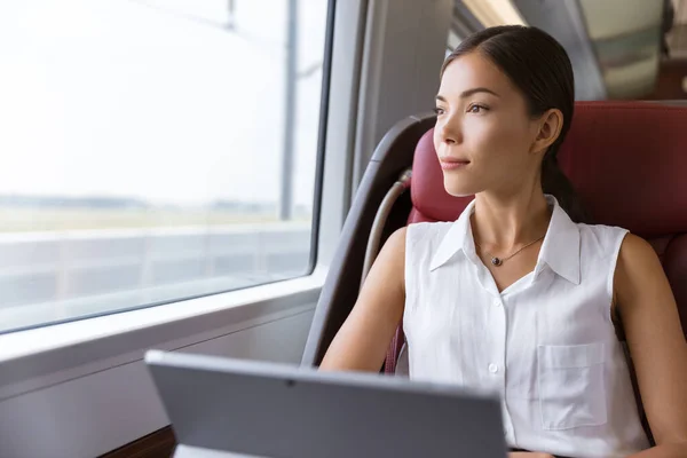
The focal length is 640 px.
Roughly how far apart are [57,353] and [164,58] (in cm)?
73

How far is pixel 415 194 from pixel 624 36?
1050mm

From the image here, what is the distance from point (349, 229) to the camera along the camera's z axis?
4.78 feet

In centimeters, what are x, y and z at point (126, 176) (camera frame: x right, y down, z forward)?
(-49, -12, 143)

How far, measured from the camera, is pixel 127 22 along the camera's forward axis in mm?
1390

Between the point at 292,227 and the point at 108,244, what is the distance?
0.77 metres

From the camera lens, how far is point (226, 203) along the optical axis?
1.77m

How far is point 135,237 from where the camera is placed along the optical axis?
1.47m

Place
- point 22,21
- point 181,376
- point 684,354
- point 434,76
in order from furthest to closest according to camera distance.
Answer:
point 434,76, point 22,21, point 684,354, point 181,376

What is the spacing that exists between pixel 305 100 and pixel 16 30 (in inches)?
39.4

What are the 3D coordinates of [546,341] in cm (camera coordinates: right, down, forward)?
(33, 18, 102)

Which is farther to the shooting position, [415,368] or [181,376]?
[415,368]

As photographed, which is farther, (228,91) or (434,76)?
(434,76)

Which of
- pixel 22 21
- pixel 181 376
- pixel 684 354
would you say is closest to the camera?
pixel 181 376

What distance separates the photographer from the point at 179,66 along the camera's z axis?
1.55 m

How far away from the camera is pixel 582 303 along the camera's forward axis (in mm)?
1030

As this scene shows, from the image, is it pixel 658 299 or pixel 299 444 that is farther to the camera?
pixel 658 299

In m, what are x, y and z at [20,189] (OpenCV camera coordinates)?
(-0.62, -0.08, 1.22)

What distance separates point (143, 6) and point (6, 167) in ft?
1.59

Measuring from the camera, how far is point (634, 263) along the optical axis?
105 cm

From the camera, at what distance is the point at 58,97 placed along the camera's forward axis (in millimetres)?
1271

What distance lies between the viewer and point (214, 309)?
149cm

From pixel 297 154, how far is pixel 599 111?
1.05 m
